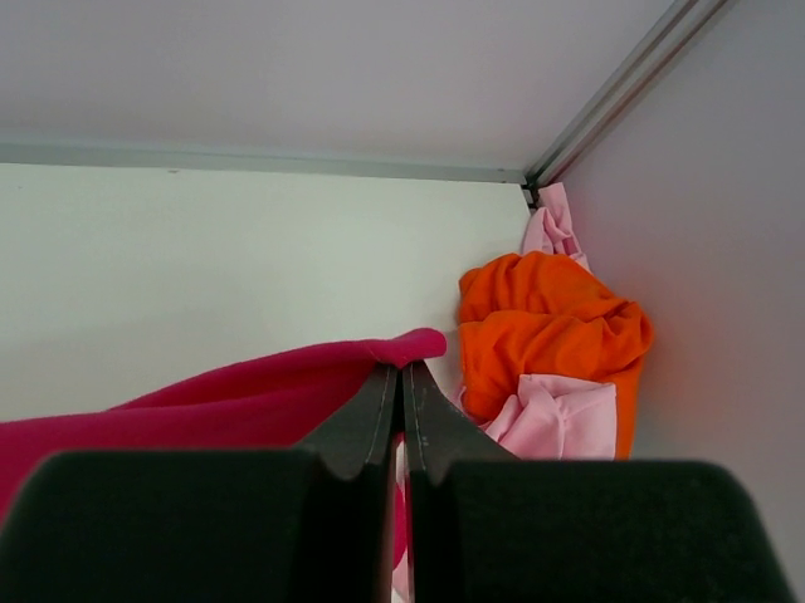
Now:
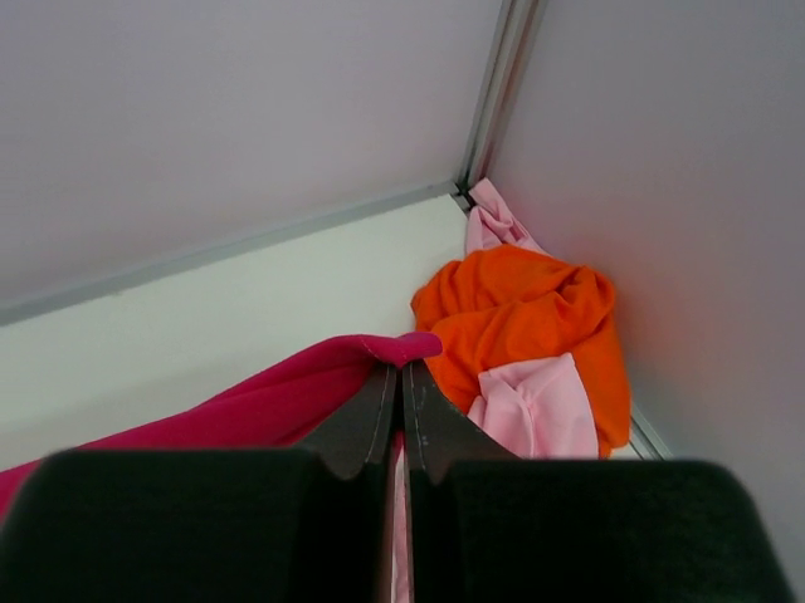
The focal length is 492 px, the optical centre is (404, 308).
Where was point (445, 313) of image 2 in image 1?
[496, 304]
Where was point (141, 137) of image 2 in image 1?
[267, 25]
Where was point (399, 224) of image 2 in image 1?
[465, 198]
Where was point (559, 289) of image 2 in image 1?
[606, 317]
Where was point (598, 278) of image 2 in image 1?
[642, 317]
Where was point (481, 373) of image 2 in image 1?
[522, 375]
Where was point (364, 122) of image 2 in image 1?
[476, 88]
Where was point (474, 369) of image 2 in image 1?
[517, 369]
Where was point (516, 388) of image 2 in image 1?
[555, 400]
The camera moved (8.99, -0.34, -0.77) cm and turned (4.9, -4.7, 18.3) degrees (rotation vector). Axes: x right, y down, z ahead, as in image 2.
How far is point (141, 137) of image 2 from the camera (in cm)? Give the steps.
Match in image 1: (267, 25)
Lens distortion: small
Without the rotation = (267, 25) rotated by (-4.9, 4.7, -18.3) degrees = (244, 131)
Parallax in x = 244 - 141 = 103 px
Pixels from centre = 244 - 404 = -160 px
Depth = (focal length · move right - pixels from centre · move ahead) / parallax = (492 · 8.99 - (-160) · (-0.77)) / 103 = (4423.08 - 123.2) / 103 = 4299.88 / 103 = 41.7 cm
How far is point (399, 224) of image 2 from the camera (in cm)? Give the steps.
Match in image 1: (465, 198)
Lens distortion: small
Without the rotation = (465, 198) rotated by (-4.9, 4.7, -18.3) degrees = (473, 220)
Parallax in x = 473 - 399 = 74 px
Pixels from centre = 473 - 404 = 69 px
Depth = (focal length · move right - pixels from centre · move ahead) / parallax = (492 · 8.99 - 69 · (-0.77)) / 74 = (4423.08 - (-53.13)) / 74 = 4476.21 / 74 = 60.5 cm
